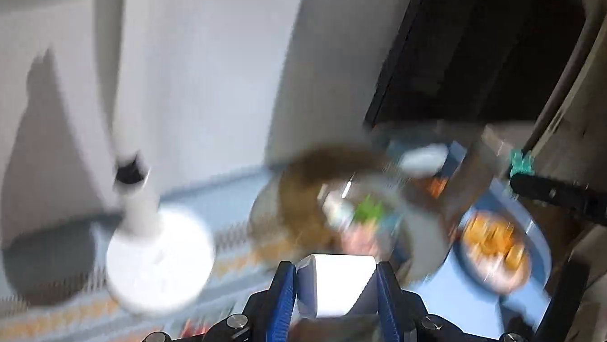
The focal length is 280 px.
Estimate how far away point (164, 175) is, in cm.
34.7
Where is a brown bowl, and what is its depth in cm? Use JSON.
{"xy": [309, 185], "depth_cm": 45.4}
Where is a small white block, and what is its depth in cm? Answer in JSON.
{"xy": [341, 283], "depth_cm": 10.9}
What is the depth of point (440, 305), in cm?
38.7
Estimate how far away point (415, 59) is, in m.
0.31
